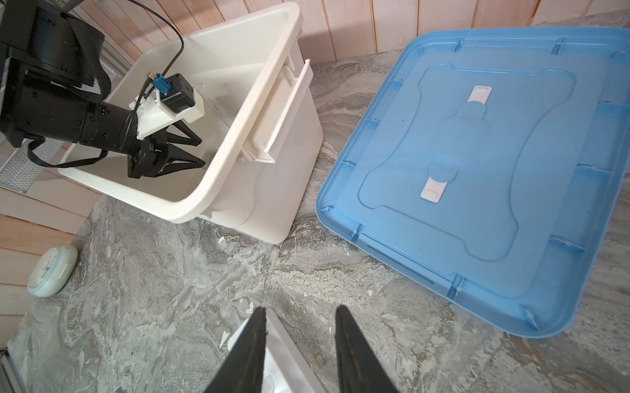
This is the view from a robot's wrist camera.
### Side offset from my fingertips to the blue lid @ [473, 183]?
right by 19cm

### Let me know the depth of the blue lid @ [473, 183].
about 24cm

